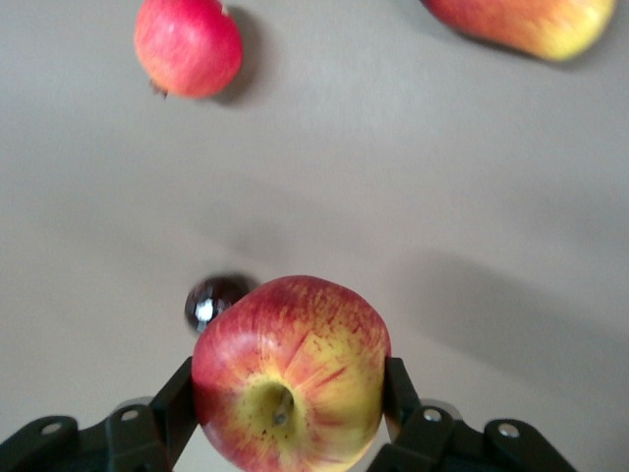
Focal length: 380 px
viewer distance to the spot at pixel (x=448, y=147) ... 26.5 centimetres.
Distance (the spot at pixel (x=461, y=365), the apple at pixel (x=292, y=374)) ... 22.6 centimetres.
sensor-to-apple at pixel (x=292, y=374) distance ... 11.3 centimetres.
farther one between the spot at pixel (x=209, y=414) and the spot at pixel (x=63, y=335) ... The spot at pixel (x=63, y=335).
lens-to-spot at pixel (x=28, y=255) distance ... 51.3 centimetres.
